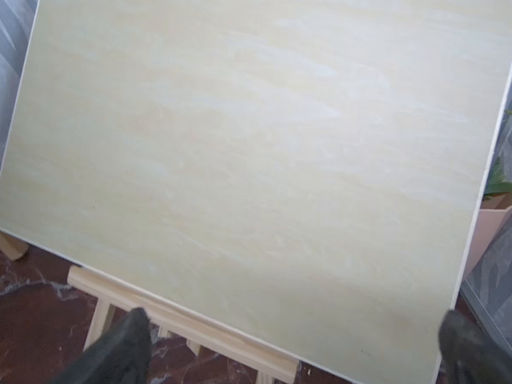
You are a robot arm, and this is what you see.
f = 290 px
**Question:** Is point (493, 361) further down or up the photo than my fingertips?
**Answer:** down

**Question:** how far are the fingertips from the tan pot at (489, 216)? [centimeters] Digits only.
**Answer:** 29.4

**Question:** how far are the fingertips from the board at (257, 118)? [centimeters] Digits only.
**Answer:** 17.7

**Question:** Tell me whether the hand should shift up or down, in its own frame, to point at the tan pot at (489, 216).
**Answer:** down

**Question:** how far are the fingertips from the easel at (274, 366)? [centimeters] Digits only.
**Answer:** 16.8

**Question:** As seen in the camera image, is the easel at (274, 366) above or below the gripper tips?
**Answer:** below

